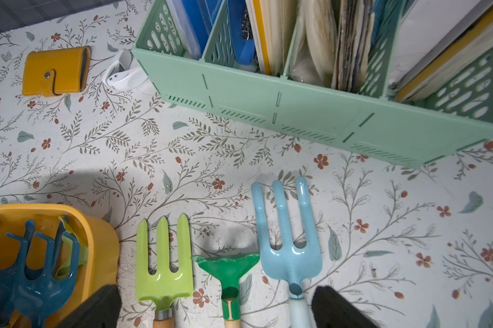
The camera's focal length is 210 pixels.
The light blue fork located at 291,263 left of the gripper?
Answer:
No
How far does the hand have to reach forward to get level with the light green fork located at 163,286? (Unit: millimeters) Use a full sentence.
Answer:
The along-axis distance from the fingertips to the light green fork located at 163,286 works out to 103 mm.
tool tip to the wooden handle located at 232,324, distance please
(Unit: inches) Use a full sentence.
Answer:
The gap from the gripper tips to the wooden handle located at 232,324 is around 5.9 in.
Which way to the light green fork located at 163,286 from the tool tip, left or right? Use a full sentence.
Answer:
To center on the light green fork located at 163,286, the arm must translate left.
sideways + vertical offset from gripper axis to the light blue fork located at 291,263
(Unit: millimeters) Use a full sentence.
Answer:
Aligning the claw with the light blue fork located at 291,263 in the gripper's frame takes 79 mm right and 90 mm down.
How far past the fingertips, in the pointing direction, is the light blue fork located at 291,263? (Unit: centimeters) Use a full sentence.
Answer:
The along-axis distance from the fingertips to the light blue fork located at 291,263 works out to 10.2 cm.
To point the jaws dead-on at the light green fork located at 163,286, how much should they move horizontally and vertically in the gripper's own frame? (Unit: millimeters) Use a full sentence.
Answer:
The in-plane displacement from the gripper axis to the light green fork located at 163,286 amounts to 68 mm left and 128 mm down.
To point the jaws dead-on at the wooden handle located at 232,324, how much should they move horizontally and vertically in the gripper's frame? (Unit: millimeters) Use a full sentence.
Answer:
The sideways and vertical offset from the gripper's axis to the wooden handle located at 232,324 is 13 mm right and 133 mm down.
